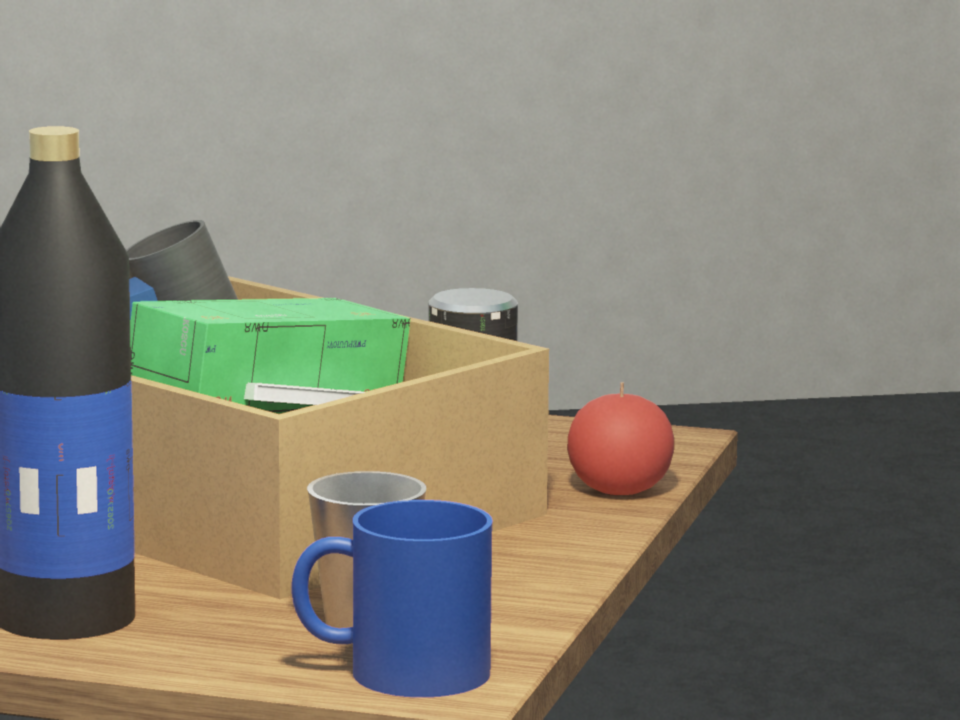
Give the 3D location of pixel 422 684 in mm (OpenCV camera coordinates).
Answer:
(-34, 191, 1862)

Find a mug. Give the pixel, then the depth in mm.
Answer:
(412, 597), 1849 mm

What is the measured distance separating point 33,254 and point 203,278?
389mm

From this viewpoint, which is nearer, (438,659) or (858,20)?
(438,659)

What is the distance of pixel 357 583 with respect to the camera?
1873mm

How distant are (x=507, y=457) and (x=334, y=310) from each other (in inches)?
6.68

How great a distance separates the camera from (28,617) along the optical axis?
6.422 ft

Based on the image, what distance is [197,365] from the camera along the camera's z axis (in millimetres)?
2114

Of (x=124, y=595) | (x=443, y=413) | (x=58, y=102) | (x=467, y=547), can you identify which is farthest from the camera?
(x=58, y=102)

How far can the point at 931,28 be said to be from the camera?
4.896 metres

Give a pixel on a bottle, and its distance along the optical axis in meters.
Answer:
(64, 406), 1.921 meters

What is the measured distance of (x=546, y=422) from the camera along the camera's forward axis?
7.236 ft

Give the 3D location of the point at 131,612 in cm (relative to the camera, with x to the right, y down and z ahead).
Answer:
(-21.9, 15.9, 198.9)

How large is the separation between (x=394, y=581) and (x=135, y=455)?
0.323 meters

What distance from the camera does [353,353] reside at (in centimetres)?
221.6

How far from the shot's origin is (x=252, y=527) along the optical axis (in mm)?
2043

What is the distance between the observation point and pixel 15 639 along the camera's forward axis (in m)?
1.957

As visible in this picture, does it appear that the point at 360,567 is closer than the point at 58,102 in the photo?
Yes

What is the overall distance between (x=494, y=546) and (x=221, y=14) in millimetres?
2620
